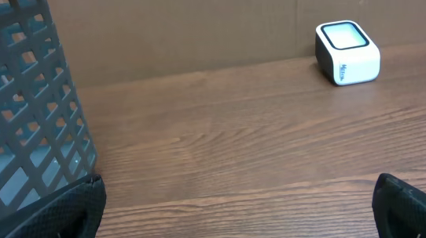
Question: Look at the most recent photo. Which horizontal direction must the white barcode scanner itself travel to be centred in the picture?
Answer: left

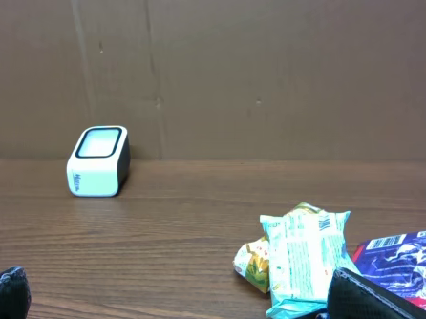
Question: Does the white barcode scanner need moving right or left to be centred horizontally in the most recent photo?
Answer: right

